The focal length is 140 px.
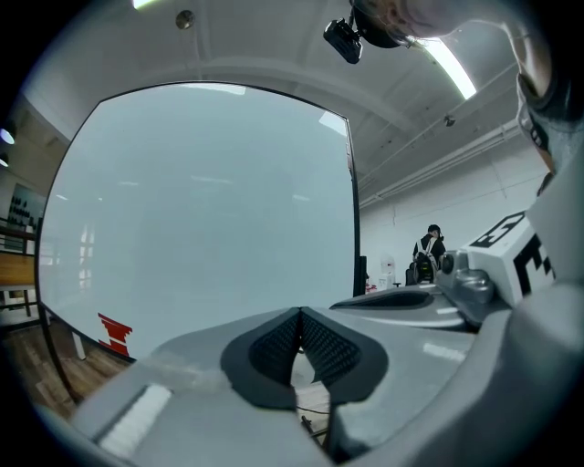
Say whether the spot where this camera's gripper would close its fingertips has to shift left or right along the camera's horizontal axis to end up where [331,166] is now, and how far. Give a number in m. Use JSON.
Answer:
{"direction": "right", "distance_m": 0.112}

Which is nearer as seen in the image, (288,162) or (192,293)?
(192,293)

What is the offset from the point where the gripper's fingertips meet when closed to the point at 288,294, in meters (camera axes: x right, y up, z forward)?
(-0.019, -0.094, 0.215)

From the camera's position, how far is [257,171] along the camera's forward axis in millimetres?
331

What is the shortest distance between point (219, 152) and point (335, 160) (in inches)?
13.58

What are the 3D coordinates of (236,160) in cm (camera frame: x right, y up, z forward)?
(-14.7, 19.5, 31.7)

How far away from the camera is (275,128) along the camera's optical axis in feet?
1.160

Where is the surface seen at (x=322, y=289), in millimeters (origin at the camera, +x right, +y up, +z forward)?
(79, -148, 354)

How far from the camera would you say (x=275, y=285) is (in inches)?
12.55

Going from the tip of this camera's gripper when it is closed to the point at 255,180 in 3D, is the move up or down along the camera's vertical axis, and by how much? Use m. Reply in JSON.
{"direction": "up", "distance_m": 0.192}

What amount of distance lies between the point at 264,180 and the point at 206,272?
262 mm

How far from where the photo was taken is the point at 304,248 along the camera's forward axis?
1.154 feet

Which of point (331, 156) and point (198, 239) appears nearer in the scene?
point (198, 239)

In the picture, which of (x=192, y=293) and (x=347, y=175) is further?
(x=347, y=175)

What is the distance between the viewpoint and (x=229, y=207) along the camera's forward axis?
0.304m

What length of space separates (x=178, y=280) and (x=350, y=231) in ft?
1.545

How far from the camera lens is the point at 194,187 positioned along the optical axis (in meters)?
0.283

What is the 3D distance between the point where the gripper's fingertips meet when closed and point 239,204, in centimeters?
27.4

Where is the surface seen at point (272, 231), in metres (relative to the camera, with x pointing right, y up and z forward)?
(-0.051, 0.009, 0.330)

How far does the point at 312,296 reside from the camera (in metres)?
0.343

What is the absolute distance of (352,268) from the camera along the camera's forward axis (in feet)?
1.262

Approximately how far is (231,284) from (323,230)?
269 mm

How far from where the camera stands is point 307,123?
387mm

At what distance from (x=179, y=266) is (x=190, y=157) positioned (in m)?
0.277

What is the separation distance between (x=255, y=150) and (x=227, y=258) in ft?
0.955
